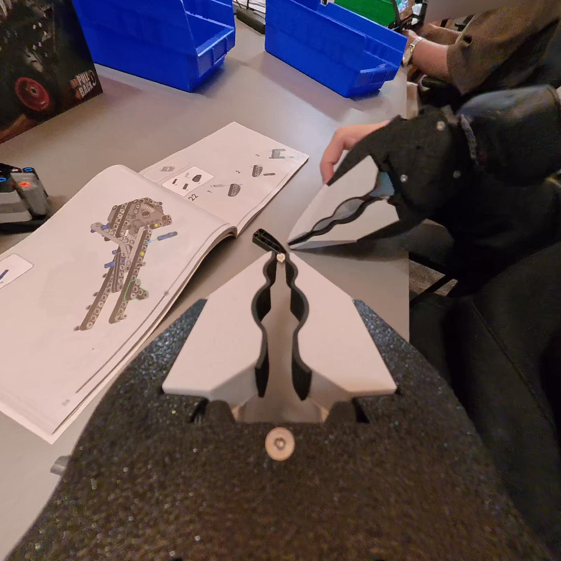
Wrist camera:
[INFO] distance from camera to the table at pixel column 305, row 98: 47.4 centimeters
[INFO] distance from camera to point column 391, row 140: 18.9 centimeters
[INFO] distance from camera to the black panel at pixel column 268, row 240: 23.4 centimeters
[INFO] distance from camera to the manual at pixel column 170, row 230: 19.5 centimeters
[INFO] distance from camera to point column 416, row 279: 131.0 centimeters
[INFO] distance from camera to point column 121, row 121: 30.1 centimeters
